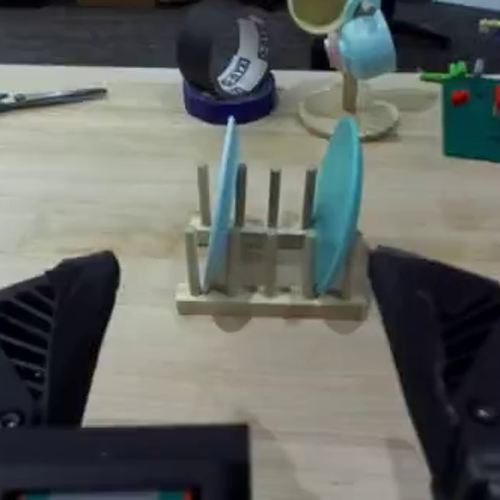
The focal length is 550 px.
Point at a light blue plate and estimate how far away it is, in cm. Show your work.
Position in the image: (332, 246)
Edges: (328, 286), (345, 118)
Size in the image = √((345 - 328)² + (286 - 118)²) = 169 px
Actual size ≈ 10.7 cm
Distance from the camera = focal length × actual size / size in the image = 550 × 10.7 / 169 = 34.8 cm
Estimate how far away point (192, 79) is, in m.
0.541
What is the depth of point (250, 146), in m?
0.525
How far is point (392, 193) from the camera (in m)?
0.468
